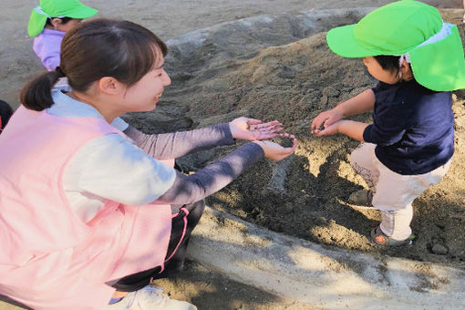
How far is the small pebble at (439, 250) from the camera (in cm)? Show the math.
Edge pixels: (431, 247), (448, 251)
Physical size ≈ 7.5 cm
Size in pixels = sqrt((448 - 431)^2 + (251 - 247)^2) = 17 px
Focal length ≈ 420 px
Distance = focal length * physical size / size in pixels = 420 * 7.5 / 17 = 185.3 cm
